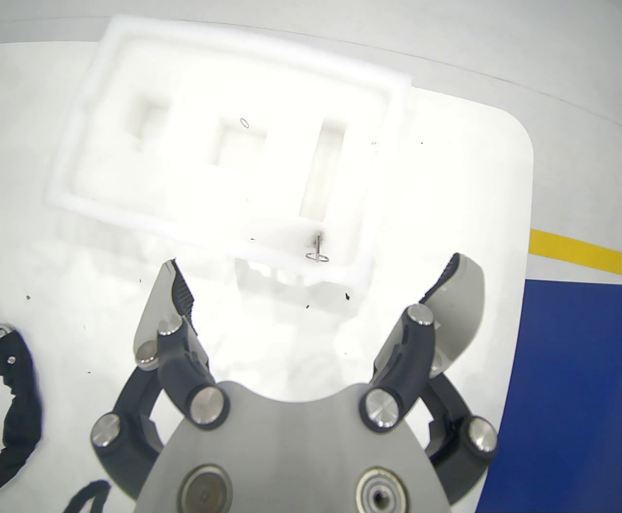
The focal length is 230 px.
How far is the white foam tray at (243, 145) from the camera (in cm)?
22.1
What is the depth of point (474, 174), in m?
0.261
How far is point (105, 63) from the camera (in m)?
0.215
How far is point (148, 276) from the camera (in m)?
0.242
